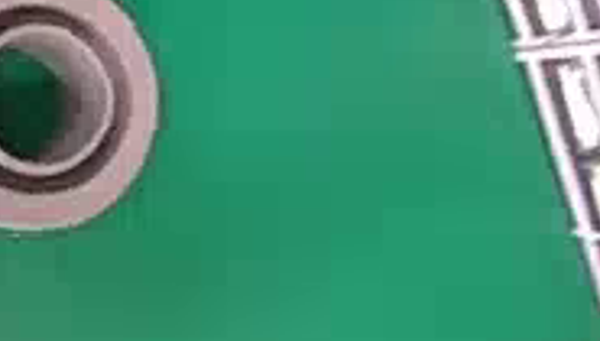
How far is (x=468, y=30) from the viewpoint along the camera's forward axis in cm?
49.8

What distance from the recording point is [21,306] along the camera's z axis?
305 mm

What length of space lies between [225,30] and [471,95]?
209 mm

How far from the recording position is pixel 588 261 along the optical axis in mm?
598

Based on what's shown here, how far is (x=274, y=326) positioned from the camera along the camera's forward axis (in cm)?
39.6

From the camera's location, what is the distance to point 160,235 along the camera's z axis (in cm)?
34.8

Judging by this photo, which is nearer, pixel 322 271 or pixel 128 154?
pixel 128 154

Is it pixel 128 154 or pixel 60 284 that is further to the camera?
pixel 60 284

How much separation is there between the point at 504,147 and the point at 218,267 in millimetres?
256

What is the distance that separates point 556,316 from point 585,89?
7.27 inches

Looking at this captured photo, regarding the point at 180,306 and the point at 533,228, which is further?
the point at 533,228

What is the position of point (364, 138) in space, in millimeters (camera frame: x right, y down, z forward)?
(39, -21, 436)

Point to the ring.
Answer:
[21, 105]

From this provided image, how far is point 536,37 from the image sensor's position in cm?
51.5

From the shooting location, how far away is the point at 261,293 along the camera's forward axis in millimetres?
390

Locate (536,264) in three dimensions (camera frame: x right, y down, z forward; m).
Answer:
(0.180, 0.071, 0.560)

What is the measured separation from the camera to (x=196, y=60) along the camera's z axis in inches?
14.12

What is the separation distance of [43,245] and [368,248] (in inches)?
8.04
